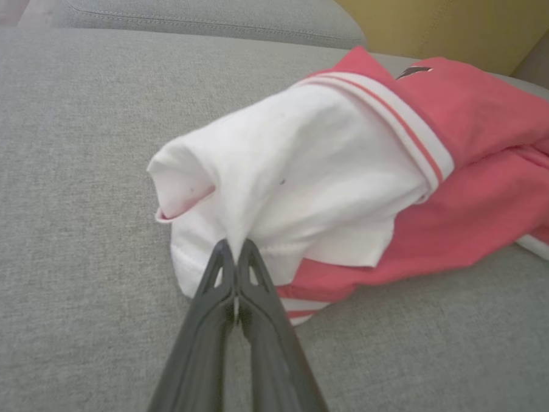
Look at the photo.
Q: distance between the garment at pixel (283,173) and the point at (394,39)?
0.648 m
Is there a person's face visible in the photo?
No, there is no face visible in the photo.
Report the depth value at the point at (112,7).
0.405 m
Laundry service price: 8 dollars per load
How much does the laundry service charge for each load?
8 dollars
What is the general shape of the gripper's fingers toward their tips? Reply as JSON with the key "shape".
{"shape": "tapered"}
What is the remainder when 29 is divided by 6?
The remainder is 5
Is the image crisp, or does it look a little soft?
The image looks a little soft and hazy rather than crisp.
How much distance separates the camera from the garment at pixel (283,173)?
0.105 m
